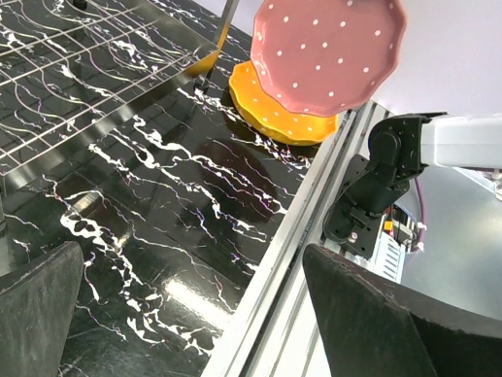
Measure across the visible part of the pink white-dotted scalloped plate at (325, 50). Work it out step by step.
Actual span ~ 19.2 cm
Edge pixels: (254, 26), (397, 58)
Span in pixels = sqrt((397 - 254)**2 + (58 - 26)**2) = 147 px
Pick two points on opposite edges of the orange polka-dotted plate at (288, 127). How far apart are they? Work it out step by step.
Actual span ~ 17.7 cm
Edge pixels: (229, 80), (323, 139)
Span in pixels = sqrt((323 - 229)**2 + (139 - 80)**2) = 111 px
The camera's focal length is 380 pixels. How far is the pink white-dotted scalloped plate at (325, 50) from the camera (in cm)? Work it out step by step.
Depth = focal length * actual span / span in pixels = 380 * 19.2 / 147 = 49.6 cm
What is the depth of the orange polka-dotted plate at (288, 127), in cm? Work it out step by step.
Depth = focal length * actual span / span in pixels = 380 * 17.7 / 111 = 60.6 cm
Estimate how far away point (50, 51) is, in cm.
54.0
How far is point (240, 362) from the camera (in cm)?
36.4
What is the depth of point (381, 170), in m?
0.478
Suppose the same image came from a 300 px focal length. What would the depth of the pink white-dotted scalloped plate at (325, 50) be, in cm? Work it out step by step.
Depth = focal length * actual span / span in pixels = 300 * 19.2 / 147 = 39.2 cm
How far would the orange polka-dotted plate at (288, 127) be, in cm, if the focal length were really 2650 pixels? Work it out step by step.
Depth = focal length * actual span / span in pixels = 2650 * 17.7 / 111 = 422.6 cm
